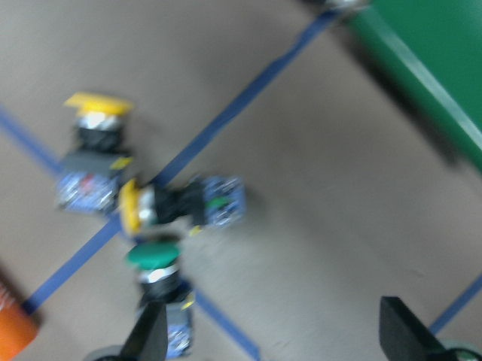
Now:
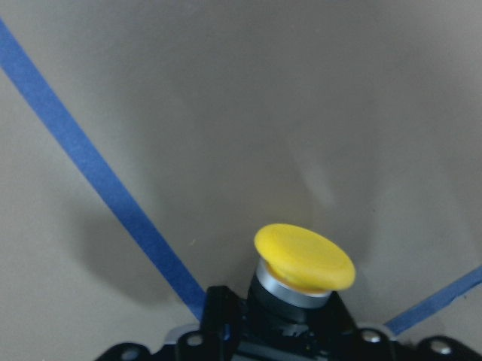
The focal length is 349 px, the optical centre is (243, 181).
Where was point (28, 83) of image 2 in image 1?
out of view
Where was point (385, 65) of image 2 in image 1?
[90, 28]
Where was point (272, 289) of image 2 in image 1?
moved
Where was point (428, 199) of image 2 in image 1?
[147, 94]
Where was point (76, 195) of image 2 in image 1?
out of view
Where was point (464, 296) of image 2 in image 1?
[200, 150]
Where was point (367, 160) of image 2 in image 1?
[100, 81]
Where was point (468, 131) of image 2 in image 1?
[154, 50]
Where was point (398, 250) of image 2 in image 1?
[142, 130]
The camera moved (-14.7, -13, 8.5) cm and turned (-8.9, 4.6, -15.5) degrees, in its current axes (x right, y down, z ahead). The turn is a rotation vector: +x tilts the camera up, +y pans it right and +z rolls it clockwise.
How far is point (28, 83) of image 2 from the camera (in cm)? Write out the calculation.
Same point in image 1: out of view, so can't triangulate
Depth ≈ 12.5 cm
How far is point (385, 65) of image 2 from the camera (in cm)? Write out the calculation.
Same point in image 1: (90, 28)
Lens distortion: small
With the camera's turn undone = (90, 28) rotated by (8.9, -4.6, 15.5) degrees = (100, -95)
Shift in x = 100 - 385 = -285 px
Pixels from centre = 100 - 243 = -143 px
Depth = (focal length × move right - pixels from centre × move ahead) / shift = (349 × (-14.7) - (-143) × 8.5) / (-285) = (-5130.3 - (-1215.5)) / (-285) = -3914.8 / (-285) = 13.7 cm
